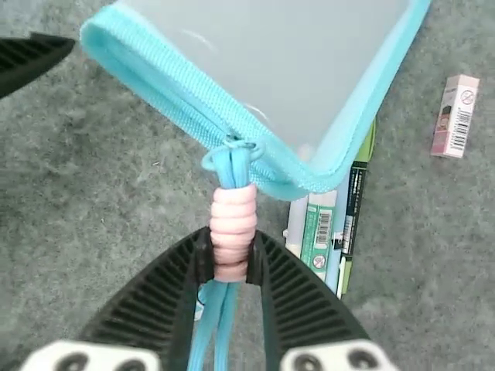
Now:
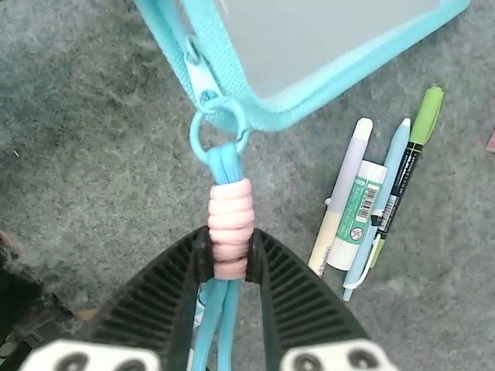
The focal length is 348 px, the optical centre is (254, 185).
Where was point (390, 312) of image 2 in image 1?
[374, 336]
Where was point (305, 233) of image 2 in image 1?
hidden
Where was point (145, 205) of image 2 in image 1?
[100, 270]
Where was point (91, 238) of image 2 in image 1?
[49, 314]
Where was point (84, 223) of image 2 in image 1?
[39, 300]
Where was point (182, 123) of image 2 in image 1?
[123, 182]
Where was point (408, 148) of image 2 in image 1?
[354, 167]
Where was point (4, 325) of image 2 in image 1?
out of view
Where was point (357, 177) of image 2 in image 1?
[308, 204]
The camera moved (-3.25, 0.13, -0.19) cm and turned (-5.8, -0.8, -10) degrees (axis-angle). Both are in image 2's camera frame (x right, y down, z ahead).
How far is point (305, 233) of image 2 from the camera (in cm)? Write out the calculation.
Match in image 1: hidden, so can't triangulate
Depth ≈ 26.7 cm
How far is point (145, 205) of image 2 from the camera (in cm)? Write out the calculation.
Match in image 1: (100, 270)
Lens distortion: small
Without the rotation = (100, 270) rotated by (5.8, 0.8, 10) degrees = (99, 206)
Shift in x = 99 - 145 = -46 px
Pixels from centre = 99 - 254 = -155 px
Depth = (focal length × move right - pixels from centre × move ahead) / shift = (348 × (-3.25) - (-155) × (-0.19)) / (-46) = (-1131 - 29.45) / (-46) = -1160.45 / (-46) = 25.2 cm
